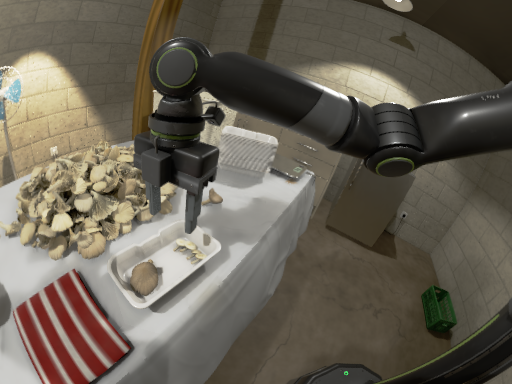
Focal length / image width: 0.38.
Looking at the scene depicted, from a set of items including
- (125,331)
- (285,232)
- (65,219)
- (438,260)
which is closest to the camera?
(125,331)

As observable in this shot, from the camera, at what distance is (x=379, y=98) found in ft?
5.30

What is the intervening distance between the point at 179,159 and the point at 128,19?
91.99 inches

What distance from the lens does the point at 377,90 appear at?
5.227 feet

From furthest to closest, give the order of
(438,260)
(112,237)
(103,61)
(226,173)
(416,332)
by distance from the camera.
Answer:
1. (438,260)
2. (103,61)
3. (416,332)
4. (226,173)
5. (112,237)

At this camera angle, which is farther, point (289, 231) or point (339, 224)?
point (339, 224)

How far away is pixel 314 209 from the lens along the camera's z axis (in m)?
1.91

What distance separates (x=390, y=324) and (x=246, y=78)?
1644 millimetres

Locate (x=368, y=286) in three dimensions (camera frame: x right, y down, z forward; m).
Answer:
(0.897, 0.753, 1.245)

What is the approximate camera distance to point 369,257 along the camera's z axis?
1.56 meters

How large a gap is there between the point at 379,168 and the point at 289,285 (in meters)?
1.13

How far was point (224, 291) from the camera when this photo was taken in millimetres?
289

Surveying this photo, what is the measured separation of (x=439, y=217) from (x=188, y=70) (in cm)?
278.4

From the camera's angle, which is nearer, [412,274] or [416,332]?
[416,332]

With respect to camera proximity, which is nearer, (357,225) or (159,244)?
(159,244)

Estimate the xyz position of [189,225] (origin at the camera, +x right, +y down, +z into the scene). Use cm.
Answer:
(-9.5, 4.8, 26.5)

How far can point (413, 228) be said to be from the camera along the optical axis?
185.0 centimetres

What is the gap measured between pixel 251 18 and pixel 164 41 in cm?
205.1

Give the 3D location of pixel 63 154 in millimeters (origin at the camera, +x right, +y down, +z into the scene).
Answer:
(-1984, -387, 1276)

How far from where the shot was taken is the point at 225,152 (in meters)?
0.58

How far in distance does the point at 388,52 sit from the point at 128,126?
3.09m

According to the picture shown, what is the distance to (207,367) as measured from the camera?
0.849ft

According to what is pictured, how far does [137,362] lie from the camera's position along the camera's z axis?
0.456 feet
